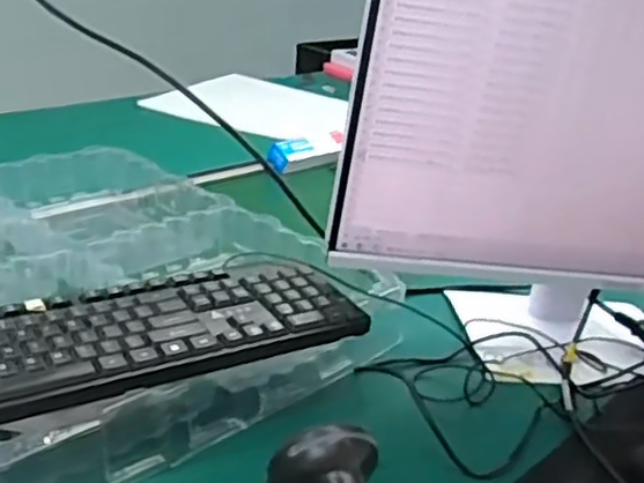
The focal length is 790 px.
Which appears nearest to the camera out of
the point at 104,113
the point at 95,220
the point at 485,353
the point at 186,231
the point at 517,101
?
the point at 517,101

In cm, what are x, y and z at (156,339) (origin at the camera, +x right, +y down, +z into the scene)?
(-12.0, 7.1, 56.6)

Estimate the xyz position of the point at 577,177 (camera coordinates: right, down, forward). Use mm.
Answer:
(297, -74, 944)

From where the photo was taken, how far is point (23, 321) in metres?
0.564

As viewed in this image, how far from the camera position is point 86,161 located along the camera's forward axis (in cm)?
102.2

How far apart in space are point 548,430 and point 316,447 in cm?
23.3

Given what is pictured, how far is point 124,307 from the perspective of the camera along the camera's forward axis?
0.596 metres

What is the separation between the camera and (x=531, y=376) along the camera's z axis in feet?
2.410

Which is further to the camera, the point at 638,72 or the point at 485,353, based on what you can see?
the point at 638,72

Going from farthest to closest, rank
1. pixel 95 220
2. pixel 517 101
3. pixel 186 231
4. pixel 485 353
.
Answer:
pixel 95 220, pixel 186 231, pixel 485 353, pixel 517 101

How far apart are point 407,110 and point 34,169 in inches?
20.61

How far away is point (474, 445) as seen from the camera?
633 mm

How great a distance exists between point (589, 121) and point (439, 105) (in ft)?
1.231

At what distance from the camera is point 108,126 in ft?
4.287

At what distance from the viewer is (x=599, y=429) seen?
67.5cm

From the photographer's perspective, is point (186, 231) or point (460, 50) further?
point (186, 231)

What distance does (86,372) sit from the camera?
52.5cm

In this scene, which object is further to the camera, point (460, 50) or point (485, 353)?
point (485, 353)

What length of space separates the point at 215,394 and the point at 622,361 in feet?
1.339

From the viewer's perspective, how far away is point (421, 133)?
63.5 cm

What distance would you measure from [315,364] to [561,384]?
0.224m

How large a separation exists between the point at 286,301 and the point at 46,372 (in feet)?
0.657

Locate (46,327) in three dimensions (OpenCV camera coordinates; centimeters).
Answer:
(-19.8, 6.2, 56.0)
